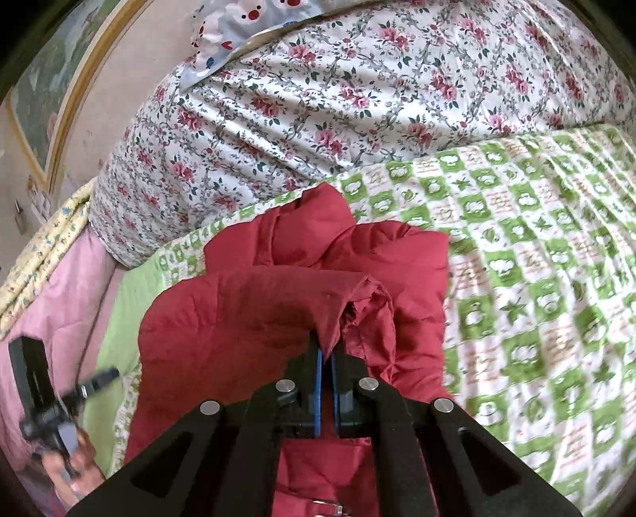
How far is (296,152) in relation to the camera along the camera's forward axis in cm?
37.3

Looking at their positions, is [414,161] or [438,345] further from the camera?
[414,161]

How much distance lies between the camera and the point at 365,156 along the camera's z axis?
0.363 meters

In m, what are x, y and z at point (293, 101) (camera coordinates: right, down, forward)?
(-0.044, -0.253, 0.297)

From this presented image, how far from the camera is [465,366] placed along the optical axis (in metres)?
0.173

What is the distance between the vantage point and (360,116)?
30.2cm

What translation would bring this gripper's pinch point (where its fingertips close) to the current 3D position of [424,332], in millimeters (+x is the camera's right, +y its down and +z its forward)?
(78, 10, 44)

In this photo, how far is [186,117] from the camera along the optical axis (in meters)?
0.313

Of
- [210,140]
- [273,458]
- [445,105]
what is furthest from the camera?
[210,140]

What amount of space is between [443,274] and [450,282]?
0.114ft

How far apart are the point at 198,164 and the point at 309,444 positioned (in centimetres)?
45.7

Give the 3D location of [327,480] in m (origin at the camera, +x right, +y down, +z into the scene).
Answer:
(0.004, 0.165, 0.142)

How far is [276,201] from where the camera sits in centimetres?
41.5

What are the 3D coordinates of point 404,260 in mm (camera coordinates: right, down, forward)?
(69, -10, 200)

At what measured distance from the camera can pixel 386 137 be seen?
1.094ft

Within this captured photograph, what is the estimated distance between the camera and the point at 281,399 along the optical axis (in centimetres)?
7.0

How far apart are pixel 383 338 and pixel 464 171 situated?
286 millimetres

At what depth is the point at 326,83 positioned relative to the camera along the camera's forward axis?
29.4 cm

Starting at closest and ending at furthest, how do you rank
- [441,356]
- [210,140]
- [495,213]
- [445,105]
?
[441,356]
[495,213]
[445,105]
[210,140]

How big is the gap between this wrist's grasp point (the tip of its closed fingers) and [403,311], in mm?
78

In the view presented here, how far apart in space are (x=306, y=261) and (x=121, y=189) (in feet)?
1.718

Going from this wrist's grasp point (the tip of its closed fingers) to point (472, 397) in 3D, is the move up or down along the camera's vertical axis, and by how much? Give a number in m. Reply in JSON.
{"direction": "down", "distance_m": 0.066}

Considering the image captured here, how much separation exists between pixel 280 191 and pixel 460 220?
0.303 metres

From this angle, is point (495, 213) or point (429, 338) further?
point (495, 213)

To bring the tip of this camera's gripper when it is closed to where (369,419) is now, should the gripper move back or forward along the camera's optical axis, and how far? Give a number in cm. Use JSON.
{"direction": "back", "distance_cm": 6.3}

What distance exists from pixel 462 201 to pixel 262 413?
31.6 cm

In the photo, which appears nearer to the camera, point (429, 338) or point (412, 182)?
point (429, 338)
